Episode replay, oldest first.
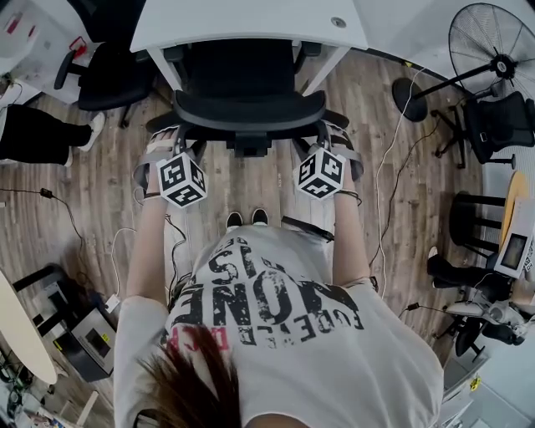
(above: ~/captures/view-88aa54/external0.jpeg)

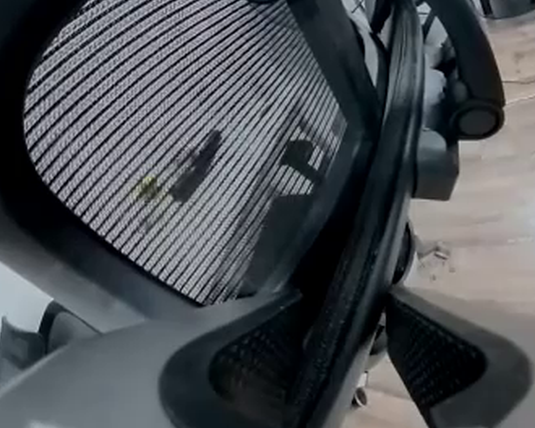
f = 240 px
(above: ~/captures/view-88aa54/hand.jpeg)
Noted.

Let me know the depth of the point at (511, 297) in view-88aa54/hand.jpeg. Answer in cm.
around 57.8 centimeters
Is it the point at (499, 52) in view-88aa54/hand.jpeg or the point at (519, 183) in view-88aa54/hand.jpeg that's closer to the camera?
the point at (519, 183) in view-88aa54/hand.jpeg
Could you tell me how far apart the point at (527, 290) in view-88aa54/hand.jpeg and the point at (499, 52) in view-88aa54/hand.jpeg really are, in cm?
around 152.6 centimeters
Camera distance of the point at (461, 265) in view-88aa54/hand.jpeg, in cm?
around 79.0 centimeters
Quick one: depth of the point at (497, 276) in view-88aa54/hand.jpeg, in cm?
around 64.9 centimeters
